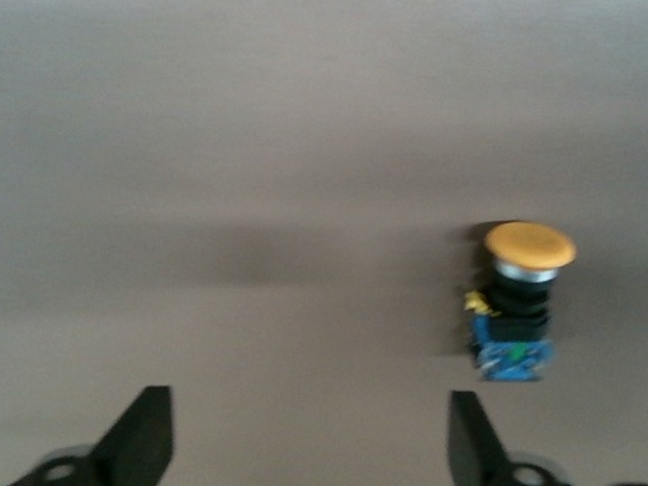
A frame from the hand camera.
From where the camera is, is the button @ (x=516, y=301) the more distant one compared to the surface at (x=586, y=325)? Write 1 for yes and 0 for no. 0
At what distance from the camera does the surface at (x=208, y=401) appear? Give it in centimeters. 31.3 cm
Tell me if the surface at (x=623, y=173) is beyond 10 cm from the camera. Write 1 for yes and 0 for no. 1
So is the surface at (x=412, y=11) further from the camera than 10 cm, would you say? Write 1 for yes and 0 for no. 1
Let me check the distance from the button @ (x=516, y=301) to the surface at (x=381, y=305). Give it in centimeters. 6.9 cm
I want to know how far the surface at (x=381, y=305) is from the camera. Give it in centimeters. 28.7 cm
